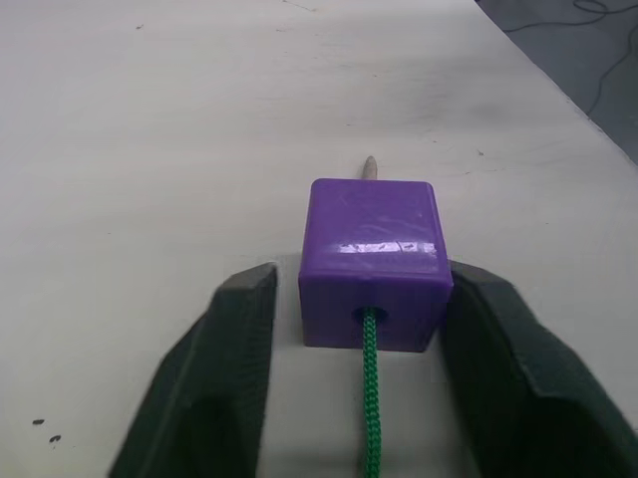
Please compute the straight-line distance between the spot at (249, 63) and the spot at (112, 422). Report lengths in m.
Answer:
Roughly 0.169 m in a straight line.
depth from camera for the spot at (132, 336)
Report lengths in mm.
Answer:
Estimated at 95 mm.
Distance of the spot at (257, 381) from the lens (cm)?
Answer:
The spot at (257, 381) sits about 7.8 cm away.
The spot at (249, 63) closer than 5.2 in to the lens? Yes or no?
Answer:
No
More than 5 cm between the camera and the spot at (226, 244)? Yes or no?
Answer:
Yes
